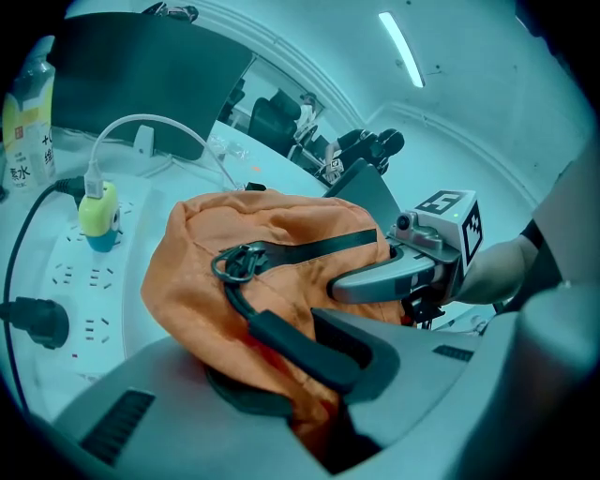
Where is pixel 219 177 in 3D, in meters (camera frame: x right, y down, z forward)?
(-0.184, -0.144, 0.288)

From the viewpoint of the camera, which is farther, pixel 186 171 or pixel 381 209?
pixel 381 209

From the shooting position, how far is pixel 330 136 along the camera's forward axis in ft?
9.111

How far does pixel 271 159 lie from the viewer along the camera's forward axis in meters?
0.619

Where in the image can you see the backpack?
(252,271)

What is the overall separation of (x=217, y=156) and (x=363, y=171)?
0.422 meters

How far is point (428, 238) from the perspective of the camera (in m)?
0.112

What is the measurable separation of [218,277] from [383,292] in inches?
4.82

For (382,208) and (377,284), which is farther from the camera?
(382,208)

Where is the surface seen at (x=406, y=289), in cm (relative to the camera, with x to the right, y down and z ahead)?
(9.1, 4.2, 10.0)

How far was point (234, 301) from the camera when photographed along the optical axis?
79 mm

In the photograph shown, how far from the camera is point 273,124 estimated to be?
0.983m

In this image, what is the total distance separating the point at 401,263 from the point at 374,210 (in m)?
0.495

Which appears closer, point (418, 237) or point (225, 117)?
point (418, 237)

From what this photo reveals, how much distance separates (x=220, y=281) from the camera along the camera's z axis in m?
0.081

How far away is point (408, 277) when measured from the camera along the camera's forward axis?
9.8 centimetres

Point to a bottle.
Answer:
[28,112]

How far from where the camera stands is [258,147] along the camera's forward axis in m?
0.635

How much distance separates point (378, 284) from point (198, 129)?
36.4 centimetres
